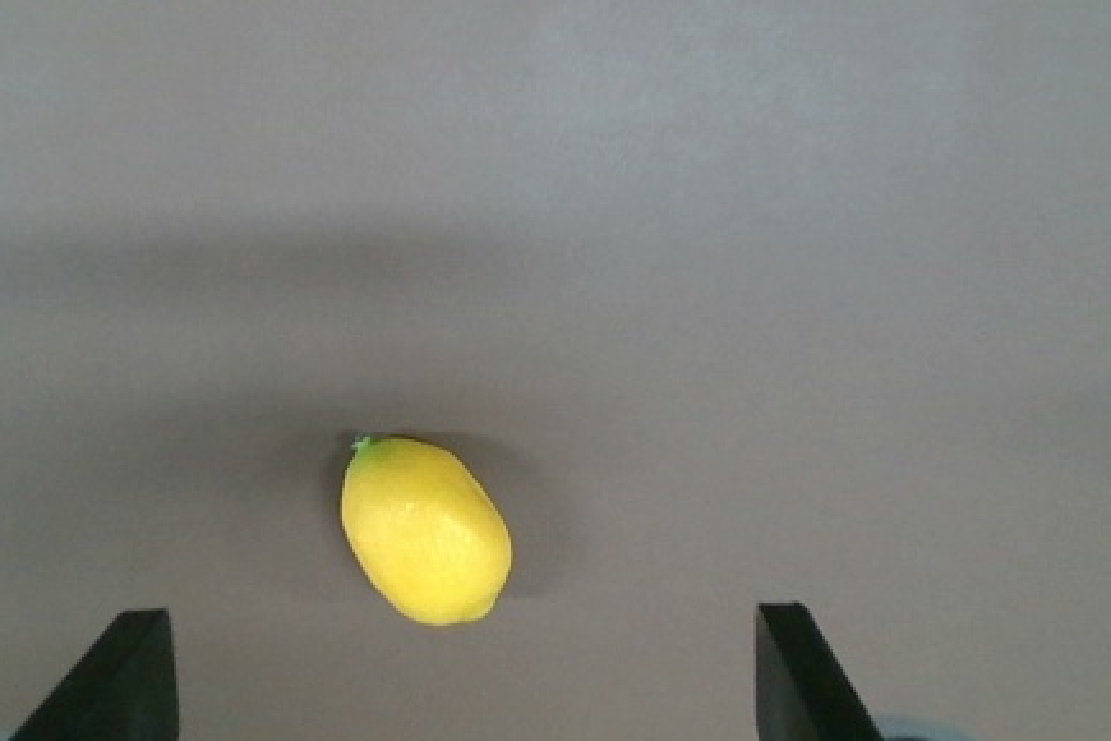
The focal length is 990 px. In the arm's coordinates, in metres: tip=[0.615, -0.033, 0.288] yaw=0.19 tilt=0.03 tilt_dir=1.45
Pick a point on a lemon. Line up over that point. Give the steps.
Lemon: at (427, 535)
Where the gripper would land: (497, 335)
Gap right in the image ≈ -0.029 m
Gap up in the image ≈ -0.075 m
Image right, in the arm's axes = (cos(yaw), sin(yaw)) = (cos(0.19), sin(0.19)) = (0.982, 0.189)
Image up, in the arm's axes = (-sin(yaw), cos(yaw)) = (-0.189, 0.982)
Move = gap right × image right + gap up × image up = -0.029 × (0.982, 0.189) + (-0.075) × (-0.189, 0.982) = (-0.014, -0.079) m
Target = tip + move = (0.615, -0.033) + (-0.014, -0.079) = (0.601, -0.112) m
Distance to move = √((-0.014)² + (-0.079)²) = 0.080 m
Lined up to begin with (within 0.02 m)? 0.080 ≥ 0.02, so no
